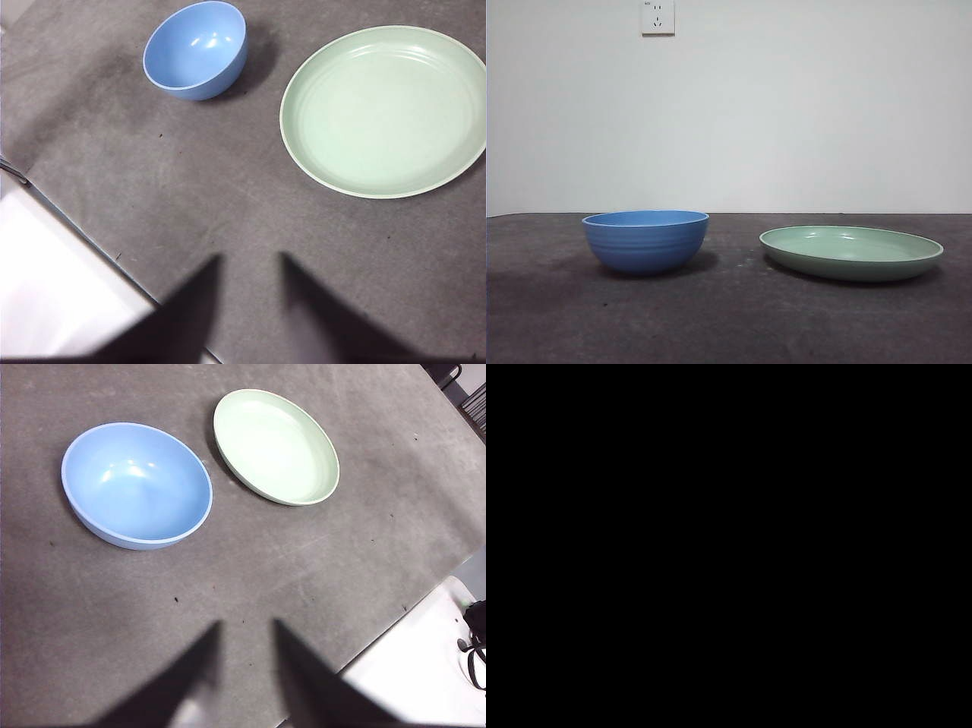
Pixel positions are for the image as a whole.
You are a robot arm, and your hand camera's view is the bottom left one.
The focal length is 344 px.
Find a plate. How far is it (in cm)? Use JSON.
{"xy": [275, 447], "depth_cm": 51.1}
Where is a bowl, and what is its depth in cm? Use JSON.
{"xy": [138, 486], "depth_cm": 37.0}
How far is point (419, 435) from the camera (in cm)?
74.0
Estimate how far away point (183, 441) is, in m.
0.442
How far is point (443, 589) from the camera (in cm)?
53.7
